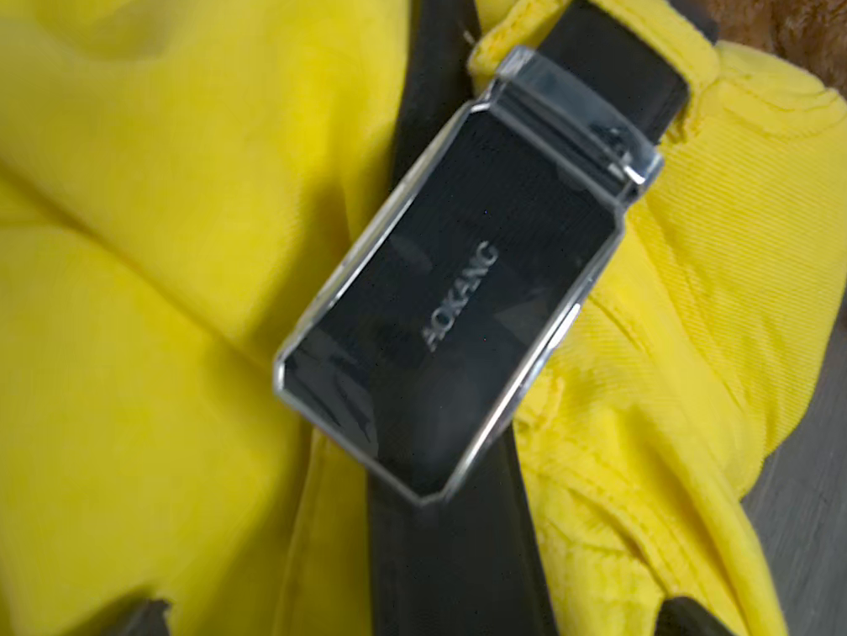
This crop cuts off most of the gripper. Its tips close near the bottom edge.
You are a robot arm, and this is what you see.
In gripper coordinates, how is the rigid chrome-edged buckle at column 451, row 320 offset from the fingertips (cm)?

Right 0.8 cm / up 4.6 cm / forward 1.9 cm.

